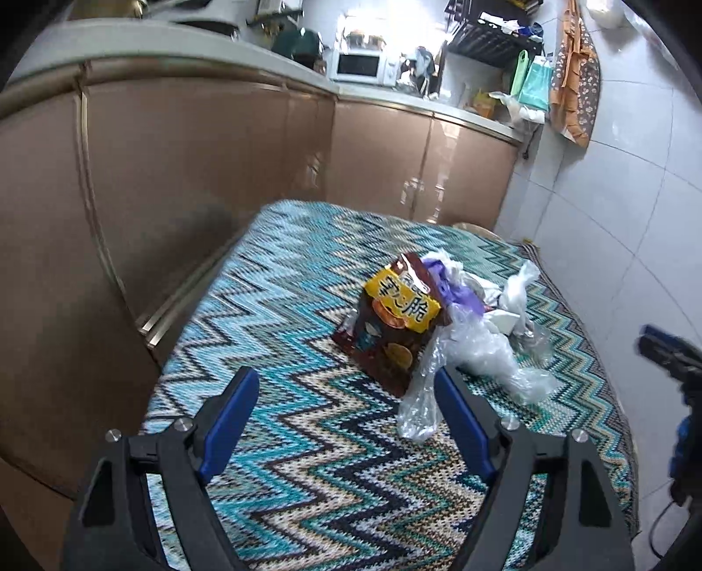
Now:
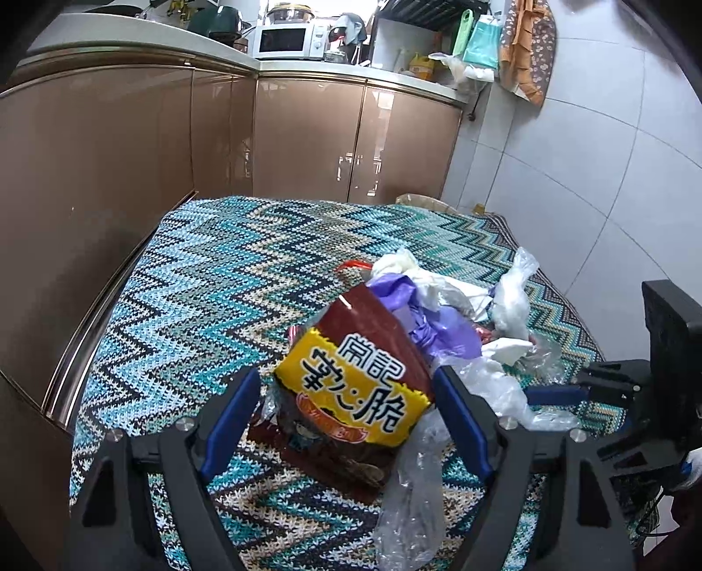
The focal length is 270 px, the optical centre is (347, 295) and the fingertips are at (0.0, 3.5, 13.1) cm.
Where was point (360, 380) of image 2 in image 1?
[408, 292]
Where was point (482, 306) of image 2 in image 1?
[493, 296]
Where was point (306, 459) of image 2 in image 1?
[364, 357]
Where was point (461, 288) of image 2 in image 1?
[479, 281]
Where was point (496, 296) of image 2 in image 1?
[504, 290]
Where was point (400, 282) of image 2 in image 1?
[435, 263]
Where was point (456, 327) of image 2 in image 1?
[467, 294]
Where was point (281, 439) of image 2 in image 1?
[351, 343]
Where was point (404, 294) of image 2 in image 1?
[437, 269]
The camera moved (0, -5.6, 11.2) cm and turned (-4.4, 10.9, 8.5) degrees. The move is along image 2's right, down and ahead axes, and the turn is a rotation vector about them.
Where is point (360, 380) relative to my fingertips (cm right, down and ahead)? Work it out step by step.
Same point in image 1: (408, 292)
Lens distortion: small
Corrected for the turn = (408, 292) rotated by (4.4, -10.9, -8.5) degrees = (353, 266)
Disparity in y = 266 − 380 = -114 px
Pixels from centre = 266 − 295 = -29 px
Depth = (focal length × move down − pixels from centre × move ahead) / disparity = (270 × (-5.6) − (-29) × 11.2) / (-114) = (-1512 − (-324.8)) / (-114) = -1187.2 / (-114) = 10.4 cm
Right of the camera = (x − centre x) × depth / focal length = (360 − 347) × 10.4 / 270 = 0.5 cm
Down from the camera = (y − centre y) × depth / focal length = (380 − 295) × 10.4 / 270 = 3.3 cm
From the fingertips = (right, down, depth) − fingertips = (0.5, 3.3, 10.4) − (0.0, 3.5, 13.1) = (0.5, -0.2, -2.7) cm
Between the fingers? maybe
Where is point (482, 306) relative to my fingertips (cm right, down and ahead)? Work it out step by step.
Same point in image 1: (493, 296)
Lens distortion: too large to triangulate
Estimated depth ≈ 21.8 cm
Right of the camera ≈ 12.0 cm
Down from the camera ≈ 1.0 cm
From the fingertips = (right, down, depth) − fingertips = (12.0, 1.0, 21.8) − (0.0, 3.5, 13.1) = (12.0, -2.5, 8.7) cm
Between the fingers? no
